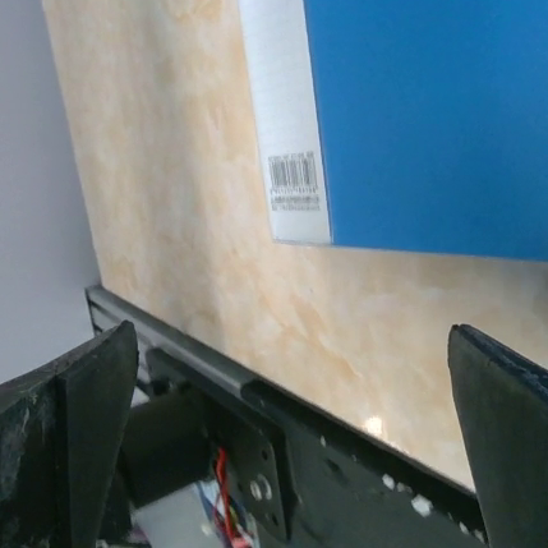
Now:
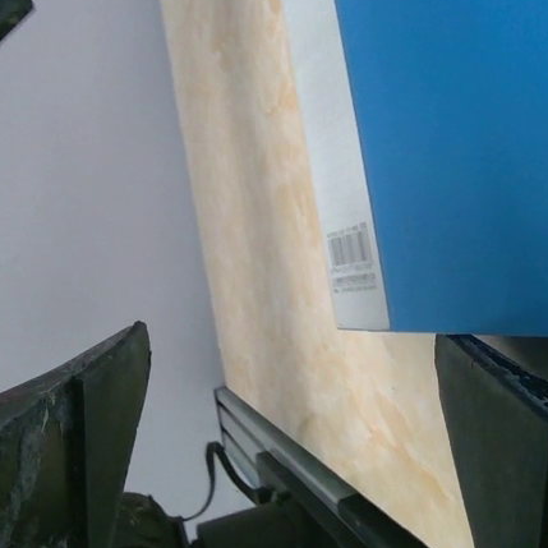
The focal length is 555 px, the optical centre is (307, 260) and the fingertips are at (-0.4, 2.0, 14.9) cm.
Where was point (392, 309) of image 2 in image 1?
[335, 229]
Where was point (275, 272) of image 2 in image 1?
[177, 179]
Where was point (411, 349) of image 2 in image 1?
[334, 260]
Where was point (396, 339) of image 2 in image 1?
[319, 250]
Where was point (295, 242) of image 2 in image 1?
[205, 152]
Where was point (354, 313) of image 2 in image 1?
[292, 229]
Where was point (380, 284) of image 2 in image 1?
[323, 206]
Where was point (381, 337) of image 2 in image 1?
[301, 248]
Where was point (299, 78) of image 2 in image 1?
[244, 6]
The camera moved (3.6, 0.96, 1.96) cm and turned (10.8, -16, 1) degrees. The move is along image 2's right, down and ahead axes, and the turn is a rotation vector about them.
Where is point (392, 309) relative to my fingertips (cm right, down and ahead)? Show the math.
In image 1: (335, 229)
Lens distortion: small
Corrected for the turn = (335, 229) rotated by (-10.8, 16, -1) degrees = (499, 334)
Disparity in x = 499 − 392 = 107 px
Pixels from centre = 499 − 307 = 192 px
Depth = (focal length × move right − pixels from centre × move ahead) ÷ disparity = (555 × 3.6 − 192 × 1.96) ÷ 107 = (1998 − 376.32) ÷ 107 = 1621.68 ÷ 107 = 15.2 cm
Right of the camera = (x − centre x) × depth ÷ focal length = (392 − 307) × 15.2 ÷ 555 = 2.3 cm
Down from the camera = (y − centre y) × depth ÷ focal length = (309 − 260) × 15.2 ÷ 555 = 1.3 cm
From the fingertips = (right, down, depth) − fingertips = (2.3, 1.3, 15.2) − (-0.4, 2.0, 14.9) = (2.7, -0.7, 0.3) cm
If I closed now, would that point be between the fingertips? maybe
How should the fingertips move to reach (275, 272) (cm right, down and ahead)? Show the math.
In image 1: (177, 179)
Lens distortion: small
Corrected for the turn = (177, 179) rotated by (-10.8, 16, -1) degrees = (335, 286)
Disparity in x = 335 − 275 = 60 px
Pixels from centre = 335 − 307 = 28 px
Depth = (focal length × move right − pixels from centre × move ahead) ÷ disparity = (555 × 3.6 − 28 × 1.96) ÷ 60 = (1998 − 54.88) ÷ 60 = 1943.12 ÷ 60 = 32.4 cm
Right of the camera = (x − centre x) × depth ÷ focal length = (275 − 307) × 32.4 ÷ 555 = -1.9 cm
Down from the camera = (y − centre y) × depth ÷ focal length = (272 − 260) × 32.4 ÷ 555 = 0.7 cm
From the fingertips = (right, down, depth) − fingertips = (-1.9, 0.7, 32.4) − (-0.4, 2.0, 14.9) = (-1.5, -1.3, 17.5) cm
If I closed now, would that point be between the fingertips? no
